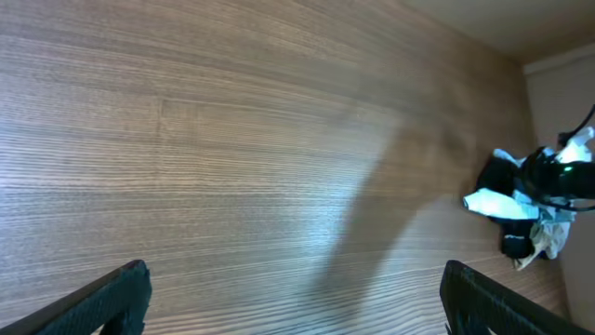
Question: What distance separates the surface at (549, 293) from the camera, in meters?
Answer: 0.713 m

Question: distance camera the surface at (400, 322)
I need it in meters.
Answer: 0.447 m

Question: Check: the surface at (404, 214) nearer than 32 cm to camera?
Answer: No

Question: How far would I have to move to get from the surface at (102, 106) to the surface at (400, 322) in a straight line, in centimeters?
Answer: 47.7 cm

